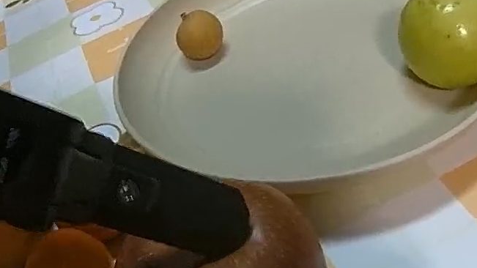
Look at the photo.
If you removed whichever of the yellow-green fruit at (450,32) or the small brown fruit at (198,36) is further left in the image, which would remain?
[1] the small brown fruit [2] the yellow-green fruit
Answer: 2
If a robot misplaced the small brown fruit at (198,36) onto the yellow-green fruit at (450,32)'s location, which direction in the image fixes it, right or left?
[1] left [2] right
Answer: 1
